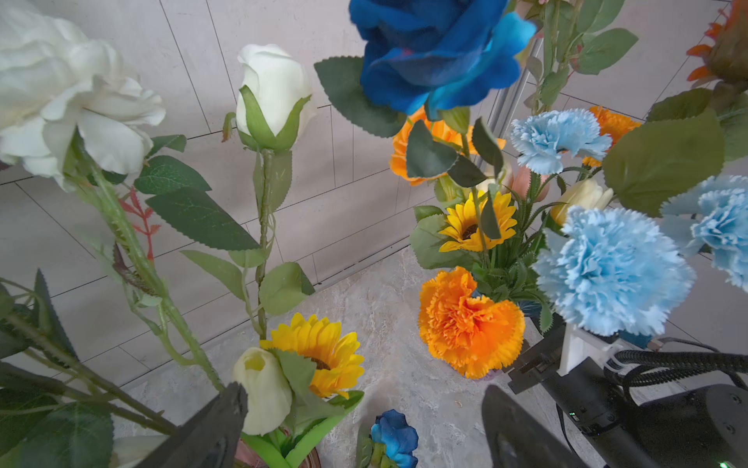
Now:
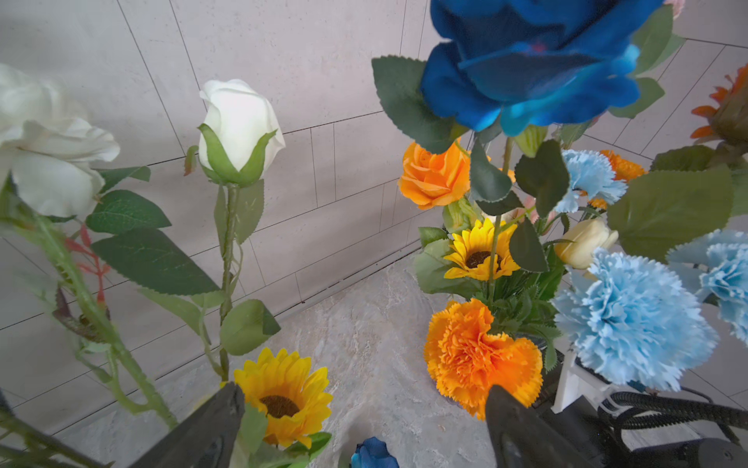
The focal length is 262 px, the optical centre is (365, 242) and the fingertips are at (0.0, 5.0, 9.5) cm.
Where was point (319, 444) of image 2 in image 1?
[353, 400]
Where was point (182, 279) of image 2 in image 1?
[228, 235]
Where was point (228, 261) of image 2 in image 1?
[264, 226]
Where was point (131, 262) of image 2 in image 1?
[183, 218]
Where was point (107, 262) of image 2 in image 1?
[161, 217]
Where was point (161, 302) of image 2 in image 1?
[205, 265]
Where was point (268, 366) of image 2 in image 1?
[301, 329]
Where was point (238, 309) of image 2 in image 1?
[275, 272]
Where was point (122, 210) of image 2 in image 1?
[166, 174]
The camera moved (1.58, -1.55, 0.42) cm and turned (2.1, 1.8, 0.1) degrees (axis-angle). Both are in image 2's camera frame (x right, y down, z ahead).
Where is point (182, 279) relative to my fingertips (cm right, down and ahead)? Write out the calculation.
In image 1: (228, 235)
Lens distortion: small
Corrected for the turn = (228, 235) rotated by (-2.1, -1.8, -0.1) degrees = (217, 245)
Shift in x = 217 - 182 = 35 px
Pixels from centre = 217 - 365 = -148 px
Depth = (focal length * move right - pixels from centre * move ahead) / shift = (262 * 1.58 - (-148) * 0.42) / 35 = (413.96 - (-62.16)) / 35 = 476.12 / 35 = 13.6 cm
Right of the camera ≈ -9.5 cm
Down from the camera ≈ 1.7 cm
Offset = (right, down, depth) - fingertips = (-9.5, 1.7, 13.6) - (0.0, 5.0, 9.5) = (-9.5, -3.3, 4.1) cm
Would closing now pinch that exact spot? no
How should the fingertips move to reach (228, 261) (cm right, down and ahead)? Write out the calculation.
In image 1: (264, 226)
Lens distortion: small
Corrected for the turn = (264, 226) rotated by (-2.1, -1.8, -0.1) degrees = (255, 236)
Shift in x = 255 - 228 = 27 px
Pixels from centre = 255 - 365 = -110 px
Depth = (focal length * move right - pixels from centre * move ahead) / shift = (262 * 1.58 - (-110) * 0.42) / 27 = (413.96 - (-46.2)) / 27 = 460.16 / 27 = 17.0 cm
Right of the camera = (x - centre x) * depth / focal length = (228 - 365) * 17.0 / 262 = -8.9 cm
Down from the camera = (y - centre y) * depth / focal length = (261 - 242) * 17.0 / 262 = 1.2 cm
Offset = (right, down, depth) - fingertips = (-8.9, 1.2, 17.0) - (0.0, 5.0, 9.5) = (-8.9, -3.8, 7.5) cm
Would closing now pinch that exact spot? no
